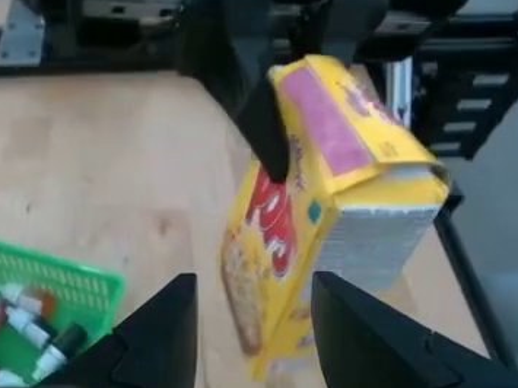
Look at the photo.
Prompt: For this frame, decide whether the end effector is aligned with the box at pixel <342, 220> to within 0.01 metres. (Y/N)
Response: N

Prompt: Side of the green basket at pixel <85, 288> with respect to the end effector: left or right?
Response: left

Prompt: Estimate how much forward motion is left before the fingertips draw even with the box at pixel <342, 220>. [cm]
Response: approx. 4.2 centimetres

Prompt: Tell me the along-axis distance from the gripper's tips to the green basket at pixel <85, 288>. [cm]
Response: approx. 22.5 centimetres

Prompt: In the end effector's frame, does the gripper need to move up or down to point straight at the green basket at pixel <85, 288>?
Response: down

